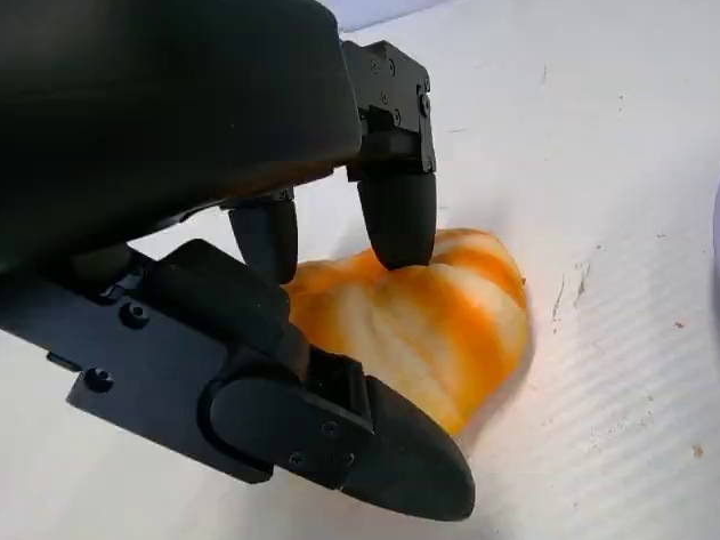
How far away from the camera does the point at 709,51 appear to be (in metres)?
0.224

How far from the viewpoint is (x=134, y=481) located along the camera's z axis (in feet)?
0.638

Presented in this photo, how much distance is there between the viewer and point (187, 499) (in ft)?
0.579

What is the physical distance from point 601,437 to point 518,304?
0.047 metres

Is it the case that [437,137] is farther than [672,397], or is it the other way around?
[437,137]

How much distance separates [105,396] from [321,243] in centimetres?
18.7

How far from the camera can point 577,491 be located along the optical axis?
0.122 meters

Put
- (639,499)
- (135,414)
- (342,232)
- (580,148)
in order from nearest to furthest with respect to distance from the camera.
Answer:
(135,414) < (639,499) < (580,148) < (342,232)

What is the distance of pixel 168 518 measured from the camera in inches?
6.85

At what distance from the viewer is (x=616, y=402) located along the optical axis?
5.24 inches

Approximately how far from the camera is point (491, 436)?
5.60 inches

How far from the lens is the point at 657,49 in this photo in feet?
0.801

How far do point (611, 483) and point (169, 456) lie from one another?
171 mm

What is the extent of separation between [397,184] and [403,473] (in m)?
0.094

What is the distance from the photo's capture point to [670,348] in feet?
0.450

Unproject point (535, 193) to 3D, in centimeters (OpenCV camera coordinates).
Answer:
(8.3, -3.6, 21.0)

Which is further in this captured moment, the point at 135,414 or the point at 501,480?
the point at 501,480

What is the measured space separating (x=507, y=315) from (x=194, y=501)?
0.139m

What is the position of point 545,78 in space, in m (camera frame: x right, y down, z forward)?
(0.114, -0.118, 0.272)

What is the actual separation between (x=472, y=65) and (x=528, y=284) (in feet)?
0.694

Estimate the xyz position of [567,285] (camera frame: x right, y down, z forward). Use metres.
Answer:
(0.079, 0.006, 0.168)

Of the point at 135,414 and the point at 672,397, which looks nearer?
the point at 135,414

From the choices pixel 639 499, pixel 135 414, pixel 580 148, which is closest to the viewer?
pixel 135 414
